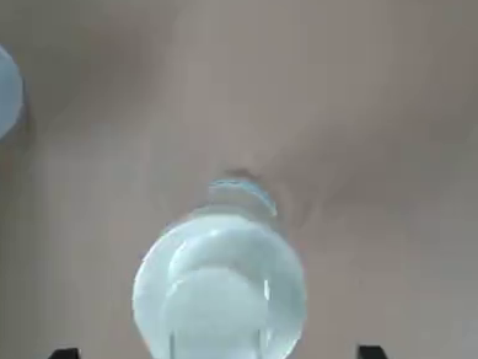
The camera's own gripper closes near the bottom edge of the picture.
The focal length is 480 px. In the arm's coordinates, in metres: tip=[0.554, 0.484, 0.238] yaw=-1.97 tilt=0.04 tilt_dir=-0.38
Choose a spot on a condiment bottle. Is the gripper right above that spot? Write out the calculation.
Condiment bottle: at (218, 305)
Going straight down, the gripper lands at: (225, 341)
Error right in the image ≈ -0.002 m
Error up in the image ≈ 0.013 m
Image right, in the arm's axes = (cos(yaw), sin(yaw)) = (cos(-1.97), sin(-1.97)) = (-0.389, -0.921)
Image up, in the arm's axes = (-sin(yaw), cos(yaw)) = (0.921, -0.389)
Move = error right * image right + error up * image up = -0.002 * (-0.389, -0.921) + 0.013 * (0.921, -0.389) = (0.013, -0.003) m
New position = tip + move = (0.554, 0.484) + (0.013, -0.003) = (0.567, 0.481) m
Length of the move = sqrt(0.013^2 + (-0.003)^2) = 0.013 m
Lined up (within 0.02 m)? 0.013 < 0.02, so yes
